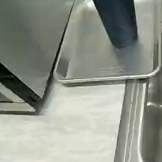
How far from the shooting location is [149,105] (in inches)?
15.11

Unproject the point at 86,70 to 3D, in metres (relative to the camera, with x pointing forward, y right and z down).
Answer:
(0.464, 0.015, -0.023)

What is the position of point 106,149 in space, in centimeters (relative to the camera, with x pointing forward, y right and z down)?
(34.4, 4.4, 12.7)

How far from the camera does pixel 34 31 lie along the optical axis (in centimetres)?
41.8

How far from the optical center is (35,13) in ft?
1.395

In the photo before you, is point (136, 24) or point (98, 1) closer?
point (98, 1)

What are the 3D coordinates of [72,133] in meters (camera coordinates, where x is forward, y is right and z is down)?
(0.394, -0.019, 0.106)

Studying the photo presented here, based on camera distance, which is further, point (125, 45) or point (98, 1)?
point (125, 45)

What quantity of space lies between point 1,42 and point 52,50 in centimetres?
12.9

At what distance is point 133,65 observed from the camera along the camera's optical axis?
416mm

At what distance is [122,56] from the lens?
1.468 feet

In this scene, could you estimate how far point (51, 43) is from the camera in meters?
0.464

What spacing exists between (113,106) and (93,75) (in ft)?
0.299

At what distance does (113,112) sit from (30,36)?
0.661 feet

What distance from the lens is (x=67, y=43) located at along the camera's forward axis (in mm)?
508

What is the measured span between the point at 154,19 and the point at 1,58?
0.340 meters

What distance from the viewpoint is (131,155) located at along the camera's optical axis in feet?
1.043

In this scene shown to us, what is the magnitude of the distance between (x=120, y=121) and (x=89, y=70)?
148mm

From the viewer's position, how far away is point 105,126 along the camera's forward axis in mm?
375

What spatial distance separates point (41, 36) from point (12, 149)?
23.5 cm
